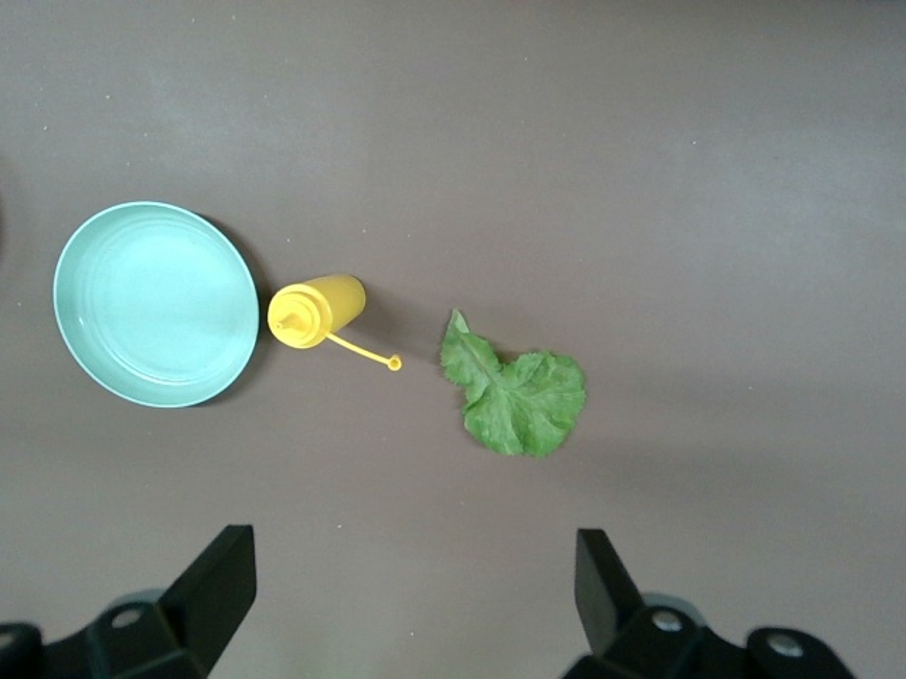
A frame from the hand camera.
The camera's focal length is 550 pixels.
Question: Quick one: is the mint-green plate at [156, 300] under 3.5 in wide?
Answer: no

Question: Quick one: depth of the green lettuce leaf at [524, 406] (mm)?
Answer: ~544 mm

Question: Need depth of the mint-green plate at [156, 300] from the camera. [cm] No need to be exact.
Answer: ~54 cm

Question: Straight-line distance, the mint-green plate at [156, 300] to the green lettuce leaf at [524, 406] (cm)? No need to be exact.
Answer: ~38 cm

